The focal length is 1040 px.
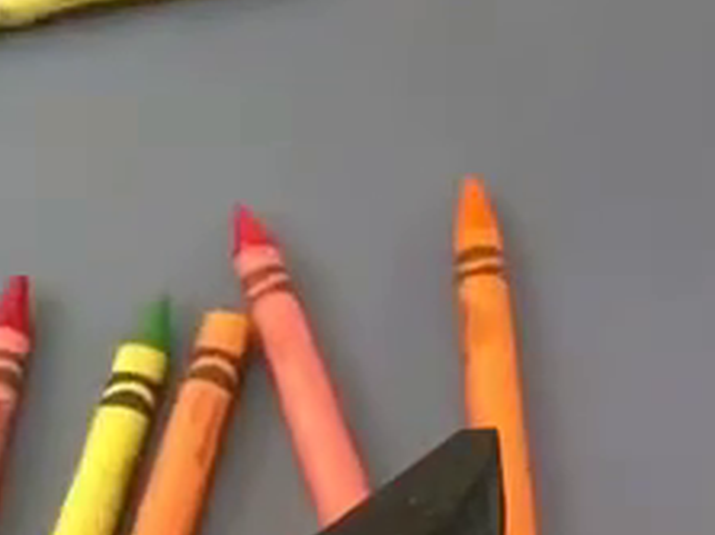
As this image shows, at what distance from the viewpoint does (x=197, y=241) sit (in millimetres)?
213

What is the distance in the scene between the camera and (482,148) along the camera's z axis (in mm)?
211

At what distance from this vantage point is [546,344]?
184 mm

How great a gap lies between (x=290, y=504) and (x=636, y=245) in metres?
0.077

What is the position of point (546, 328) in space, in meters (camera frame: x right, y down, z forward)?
(0.034, 0.011, 0.185)

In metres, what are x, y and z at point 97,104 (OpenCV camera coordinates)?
(-0.052, -0.034, 0.240)

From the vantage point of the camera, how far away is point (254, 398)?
18.9 cm

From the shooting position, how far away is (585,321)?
0.184m

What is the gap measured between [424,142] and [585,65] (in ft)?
0.126

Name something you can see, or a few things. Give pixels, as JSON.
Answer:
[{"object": "orange crayon", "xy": [501, 418]}]

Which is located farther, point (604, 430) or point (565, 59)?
point (565, 59)

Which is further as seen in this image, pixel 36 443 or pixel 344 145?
pixel 344 145

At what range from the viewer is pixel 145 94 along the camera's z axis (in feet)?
0.781

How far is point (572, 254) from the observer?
0.633 feet

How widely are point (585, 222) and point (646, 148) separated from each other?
22mm

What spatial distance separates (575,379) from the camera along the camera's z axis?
17.8 cm

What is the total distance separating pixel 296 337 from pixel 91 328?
0.043 meters

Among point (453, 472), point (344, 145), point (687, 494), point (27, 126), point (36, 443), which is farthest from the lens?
point (27, 126)
